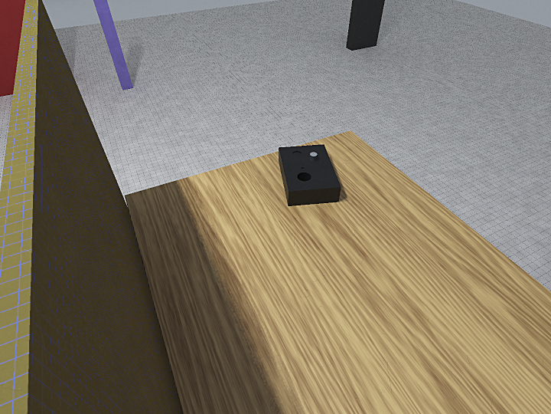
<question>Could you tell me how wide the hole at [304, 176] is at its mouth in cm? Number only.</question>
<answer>4.0</answer>
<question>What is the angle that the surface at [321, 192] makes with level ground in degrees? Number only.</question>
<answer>89</answer>
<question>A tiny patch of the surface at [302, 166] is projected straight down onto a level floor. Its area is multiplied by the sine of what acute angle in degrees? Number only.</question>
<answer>90</answer>
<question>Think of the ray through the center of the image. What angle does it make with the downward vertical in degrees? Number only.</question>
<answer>46</answer>
